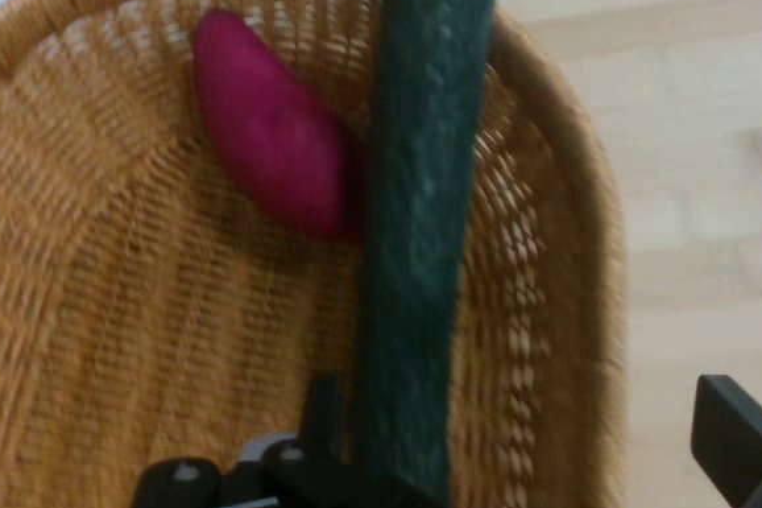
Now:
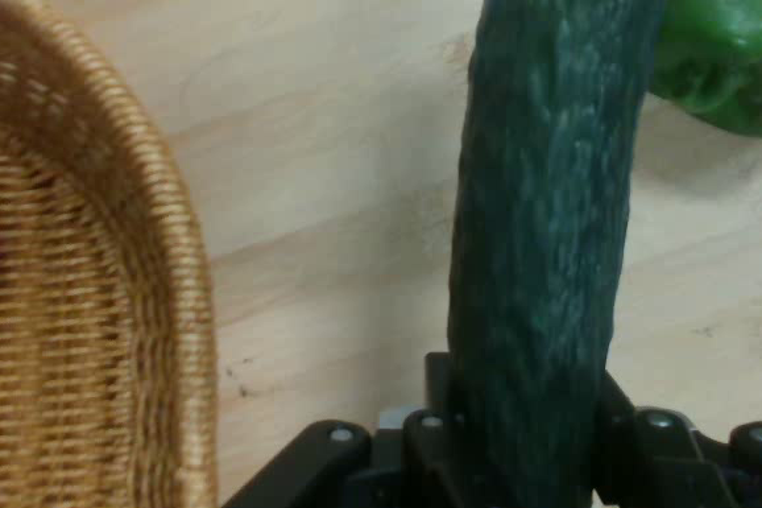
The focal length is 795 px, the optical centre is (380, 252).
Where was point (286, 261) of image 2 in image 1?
hidden
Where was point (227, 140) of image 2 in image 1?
hidden
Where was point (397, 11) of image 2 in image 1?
[704, 103]
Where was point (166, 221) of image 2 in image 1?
[599, 172]
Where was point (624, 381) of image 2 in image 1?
out of view
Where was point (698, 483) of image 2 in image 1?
on the gripper
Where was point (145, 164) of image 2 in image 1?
[584, 132]
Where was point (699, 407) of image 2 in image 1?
out of view
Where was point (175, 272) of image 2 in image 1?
[605, 208]
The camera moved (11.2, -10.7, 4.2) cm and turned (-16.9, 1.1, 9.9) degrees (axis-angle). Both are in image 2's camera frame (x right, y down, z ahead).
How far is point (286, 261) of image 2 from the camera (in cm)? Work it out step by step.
Match in image 1: hidden, so can't triangulate
Depth by eye ≈ 28.3 cm
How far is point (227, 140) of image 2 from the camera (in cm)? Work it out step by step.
Match in image 1: hidden, so can't triangulate
Depth by eye ≈ 28.6 cm
